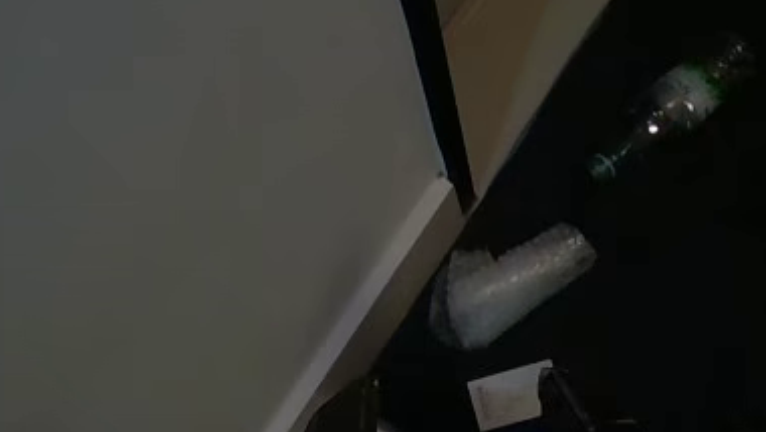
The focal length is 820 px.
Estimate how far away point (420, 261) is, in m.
0.73
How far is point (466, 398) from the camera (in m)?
0.72
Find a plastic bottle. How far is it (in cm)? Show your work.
Pixel: (688, 91)
Edges: (601, 180), (740, 40)
Apparent size = √((740 - 601)² + (180 - 40)²) = 197 px
Physical size ≈ 18.3 cm
Depth = focal length × physical size / apparent size = 820 × 18.3 / 197 = 76.2 cm
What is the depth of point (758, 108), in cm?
77.3
